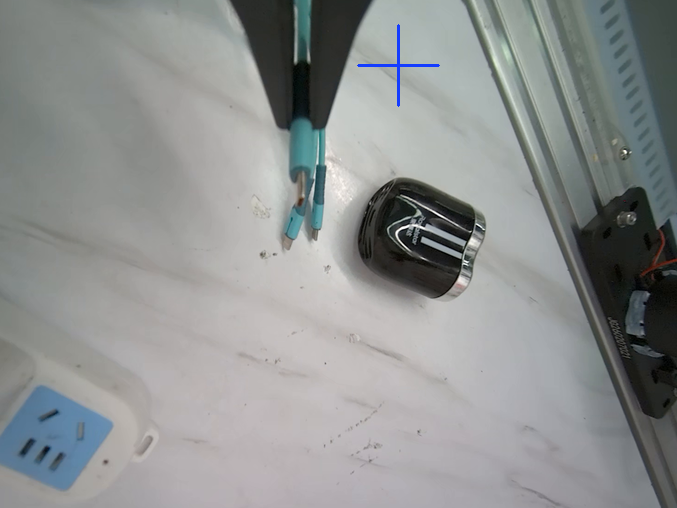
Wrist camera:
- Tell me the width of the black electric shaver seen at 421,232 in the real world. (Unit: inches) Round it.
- Around 3 in.
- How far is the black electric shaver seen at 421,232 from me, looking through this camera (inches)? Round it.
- Around 7 in.
